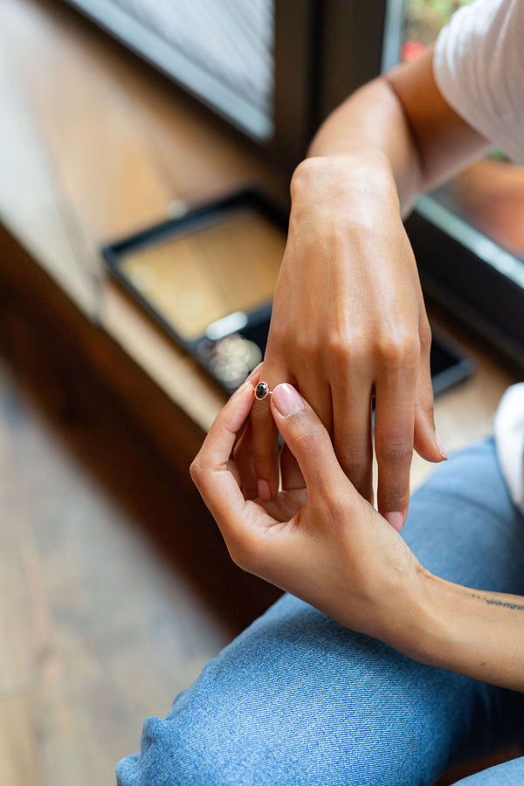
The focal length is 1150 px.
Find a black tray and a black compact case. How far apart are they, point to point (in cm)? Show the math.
Black tray: at (258, 317), depth ~ 64.5 cm
Black compact case: at (225, 286), depth ~ 69.2 cm
Offset across the image ~ 3.0 cm
Depth offset = 69.2 - 64.5 = 4.7 cm
Straight-line distance = sqrt(offset across the image**2 + depth offset**2) = sqrt(3.0**2 + 4.7**2) = 5.6 cm
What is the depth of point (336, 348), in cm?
38.3
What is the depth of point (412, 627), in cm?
39.3
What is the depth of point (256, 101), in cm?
77.0
